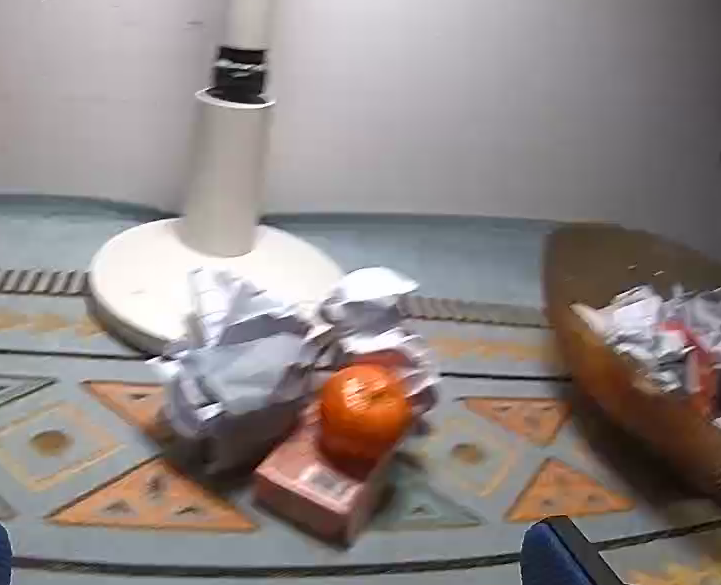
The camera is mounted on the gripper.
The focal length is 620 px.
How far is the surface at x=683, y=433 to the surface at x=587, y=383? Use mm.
Approximately 70 mm.

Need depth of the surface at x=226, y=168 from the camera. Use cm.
35.7 cm or so.

